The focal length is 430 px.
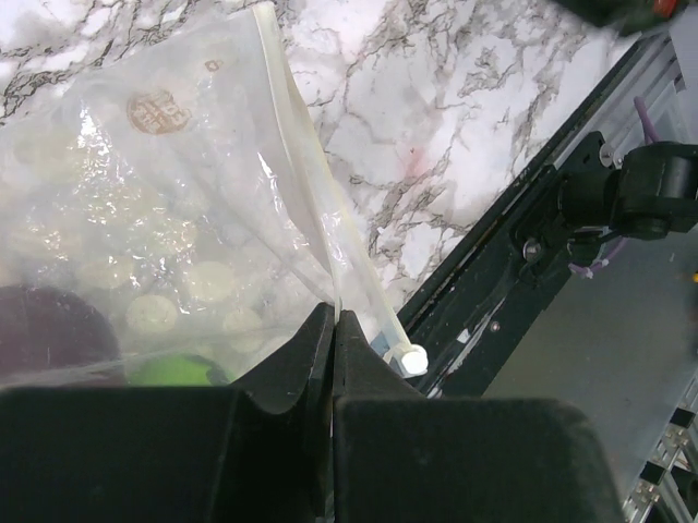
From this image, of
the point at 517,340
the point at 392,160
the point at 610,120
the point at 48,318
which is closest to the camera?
the point at 48,318

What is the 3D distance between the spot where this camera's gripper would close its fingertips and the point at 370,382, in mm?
68

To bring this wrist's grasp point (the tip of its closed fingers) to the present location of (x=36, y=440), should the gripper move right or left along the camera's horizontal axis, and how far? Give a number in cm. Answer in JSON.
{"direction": "left", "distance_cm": 1.6}

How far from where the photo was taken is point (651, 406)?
0.656m

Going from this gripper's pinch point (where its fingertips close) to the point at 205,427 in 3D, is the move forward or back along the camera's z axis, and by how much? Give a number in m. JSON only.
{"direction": "back", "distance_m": 0.116}

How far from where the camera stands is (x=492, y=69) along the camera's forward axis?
442 millimetres

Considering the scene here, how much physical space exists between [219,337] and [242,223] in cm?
8.1

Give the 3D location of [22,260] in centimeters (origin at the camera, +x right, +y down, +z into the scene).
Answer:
(-19.7, -0.3, 25.2)

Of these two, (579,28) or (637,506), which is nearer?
(579,28)

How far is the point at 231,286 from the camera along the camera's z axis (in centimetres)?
30.1

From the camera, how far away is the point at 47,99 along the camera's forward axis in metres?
0.262

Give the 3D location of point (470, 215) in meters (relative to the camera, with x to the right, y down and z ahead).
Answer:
(0.123, -0.054, 0.444)

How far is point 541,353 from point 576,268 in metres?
0.117

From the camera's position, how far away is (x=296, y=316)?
12.57 inches

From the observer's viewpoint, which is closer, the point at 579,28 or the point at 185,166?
the point at 185,166

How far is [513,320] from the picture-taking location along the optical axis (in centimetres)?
48.6

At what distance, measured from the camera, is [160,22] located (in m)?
0.289

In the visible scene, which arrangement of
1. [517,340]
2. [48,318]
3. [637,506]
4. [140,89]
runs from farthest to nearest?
[637,506] > [517,340] > [140,89] > [48,318]

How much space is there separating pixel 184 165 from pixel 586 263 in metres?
0.485

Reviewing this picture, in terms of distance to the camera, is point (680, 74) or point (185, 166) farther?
point (680, 74)

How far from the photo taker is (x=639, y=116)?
0.585m

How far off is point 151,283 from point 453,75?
33.5 cm

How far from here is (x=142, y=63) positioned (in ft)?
0.920

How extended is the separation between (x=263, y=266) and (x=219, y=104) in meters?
0.118

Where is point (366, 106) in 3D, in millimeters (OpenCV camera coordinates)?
(13, -140, 373)

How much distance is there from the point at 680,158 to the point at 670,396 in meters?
0.483

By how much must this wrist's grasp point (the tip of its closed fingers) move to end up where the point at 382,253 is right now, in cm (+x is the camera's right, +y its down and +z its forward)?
(3.4, -3.1, 24.4)
